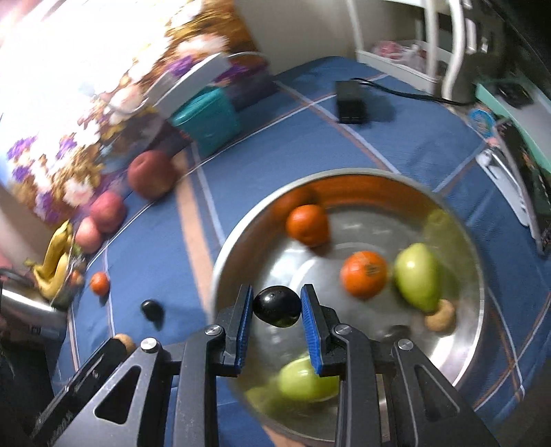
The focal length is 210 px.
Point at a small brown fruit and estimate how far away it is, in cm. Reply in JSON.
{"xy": [441, 315], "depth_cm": 11.5}
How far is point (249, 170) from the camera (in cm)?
25.5
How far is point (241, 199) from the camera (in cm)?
24.0
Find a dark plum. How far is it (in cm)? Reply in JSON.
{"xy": [277, 307], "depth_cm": 11.0}
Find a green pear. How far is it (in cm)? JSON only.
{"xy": [416, 274], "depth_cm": 12.4}
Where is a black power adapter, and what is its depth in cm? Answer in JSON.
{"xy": [350, 100], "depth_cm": 20.8}
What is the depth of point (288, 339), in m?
0.167
